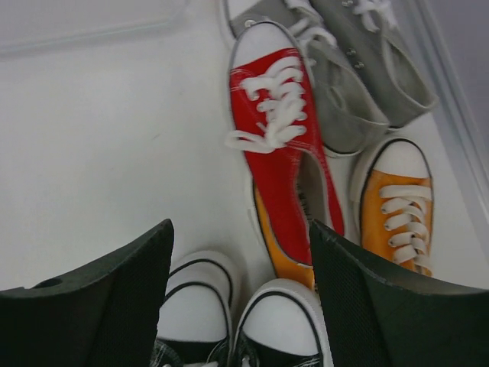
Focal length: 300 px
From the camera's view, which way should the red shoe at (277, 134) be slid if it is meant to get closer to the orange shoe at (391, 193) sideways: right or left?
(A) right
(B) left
A
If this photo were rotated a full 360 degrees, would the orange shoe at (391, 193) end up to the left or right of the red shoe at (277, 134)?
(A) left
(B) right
B
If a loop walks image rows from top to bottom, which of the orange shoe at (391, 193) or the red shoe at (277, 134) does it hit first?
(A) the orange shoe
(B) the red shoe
B
